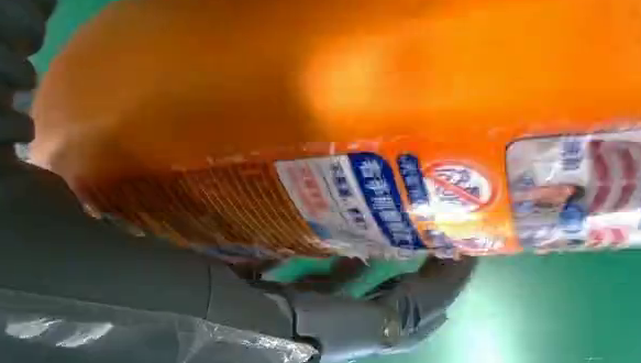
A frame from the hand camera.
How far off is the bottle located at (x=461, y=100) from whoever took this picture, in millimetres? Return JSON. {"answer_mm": 91}
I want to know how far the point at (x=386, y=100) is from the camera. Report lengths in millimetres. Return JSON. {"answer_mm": 97}
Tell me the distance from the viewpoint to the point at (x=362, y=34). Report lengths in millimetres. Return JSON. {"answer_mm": 97}
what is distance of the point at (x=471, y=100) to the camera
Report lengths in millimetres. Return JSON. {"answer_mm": 91}
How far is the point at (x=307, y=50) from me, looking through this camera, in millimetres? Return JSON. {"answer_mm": 102}
